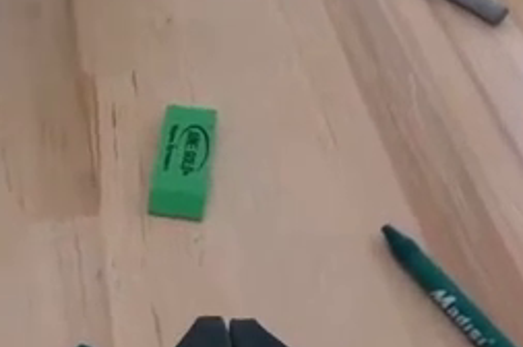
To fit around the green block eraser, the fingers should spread 19 millimeters.
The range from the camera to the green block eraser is 244 millimeters.
